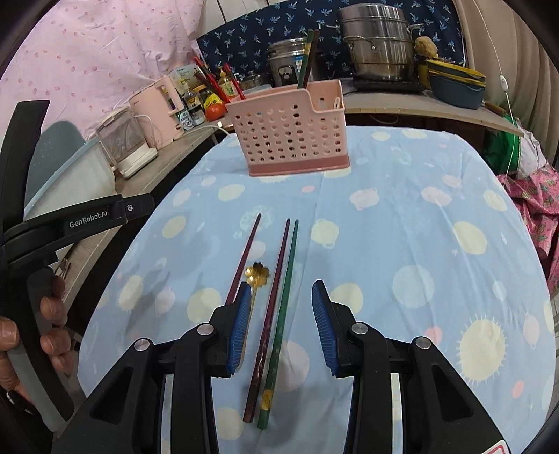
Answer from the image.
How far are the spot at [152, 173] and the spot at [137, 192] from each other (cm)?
8.3 centimeters or so.
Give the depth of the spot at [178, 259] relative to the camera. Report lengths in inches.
11.4 inches, roughly.
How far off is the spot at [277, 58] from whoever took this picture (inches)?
I'd estimate 26.3 inches.
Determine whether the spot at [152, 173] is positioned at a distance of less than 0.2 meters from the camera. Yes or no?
No.
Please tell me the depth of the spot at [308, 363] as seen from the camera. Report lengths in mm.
It's about 163 millimeters away.
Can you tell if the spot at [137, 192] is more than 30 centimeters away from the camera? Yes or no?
Yes.
